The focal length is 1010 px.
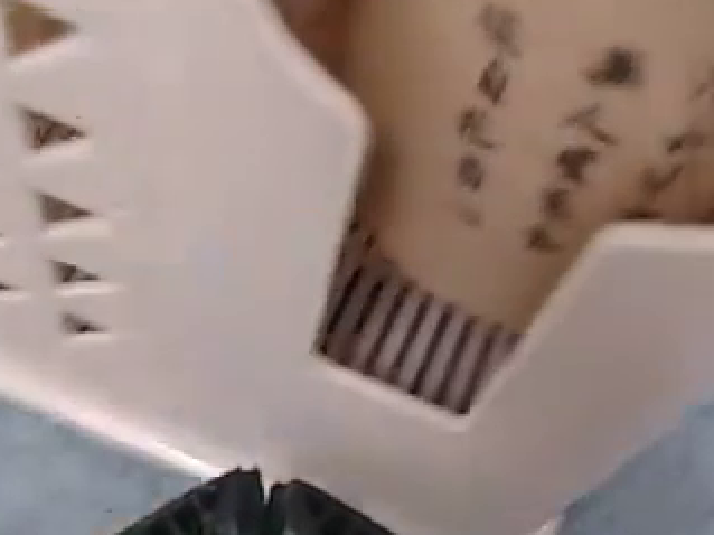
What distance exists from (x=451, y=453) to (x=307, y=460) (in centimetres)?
3.1

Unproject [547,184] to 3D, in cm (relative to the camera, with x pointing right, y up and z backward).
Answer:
(2.0, 0.9, -10.6)

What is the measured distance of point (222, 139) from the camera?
0.109 metres

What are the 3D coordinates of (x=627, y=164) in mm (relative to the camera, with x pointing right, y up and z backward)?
(26, 10, -100)

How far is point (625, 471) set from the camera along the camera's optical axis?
0.198m

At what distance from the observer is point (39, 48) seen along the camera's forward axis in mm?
110

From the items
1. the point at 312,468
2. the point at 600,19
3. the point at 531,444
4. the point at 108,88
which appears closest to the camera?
the point at 600,19

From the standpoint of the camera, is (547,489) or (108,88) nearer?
(108,88)

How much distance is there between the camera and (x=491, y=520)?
16.1 centimetres

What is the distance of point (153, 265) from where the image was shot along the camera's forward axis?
135 millimetres

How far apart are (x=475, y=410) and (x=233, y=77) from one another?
0.187 ft

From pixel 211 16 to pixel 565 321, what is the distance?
0.049m

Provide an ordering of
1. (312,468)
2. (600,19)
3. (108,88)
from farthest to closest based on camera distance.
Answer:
(312,468), (108,88), (600,19)

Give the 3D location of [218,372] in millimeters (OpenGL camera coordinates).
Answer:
(-21, -16, -153)

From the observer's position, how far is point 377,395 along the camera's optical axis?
0.455 ft

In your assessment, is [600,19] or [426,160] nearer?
[600,19]

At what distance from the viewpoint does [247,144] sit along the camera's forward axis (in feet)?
0.353

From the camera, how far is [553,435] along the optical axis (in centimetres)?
13.3

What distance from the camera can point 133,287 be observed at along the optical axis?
14.3 centimetres

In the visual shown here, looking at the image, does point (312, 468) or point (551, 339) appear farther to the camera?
point (312, 468)

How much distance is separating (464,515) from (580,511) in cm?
4.0

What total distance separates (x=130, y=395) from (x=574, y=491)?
0.252ft

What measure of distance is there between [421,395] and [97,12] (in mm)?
66
